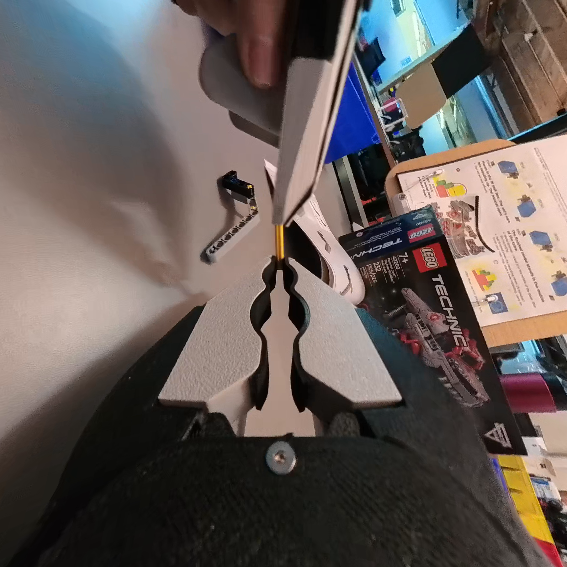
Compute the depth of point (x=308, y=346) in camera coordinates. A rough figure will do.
about 0.08 m

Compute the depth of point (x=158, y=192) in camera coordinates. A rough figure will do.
about 0.16 m

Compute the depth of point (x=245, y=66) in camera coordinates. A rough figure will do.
about 0.10 m

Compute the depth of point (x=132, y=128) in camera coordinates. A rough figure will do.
about 0.15 m

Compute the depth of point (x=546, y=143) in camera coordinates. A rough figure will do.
about 0.44 m

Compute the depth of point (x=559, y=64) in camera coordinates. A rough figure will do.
about 3.96 m

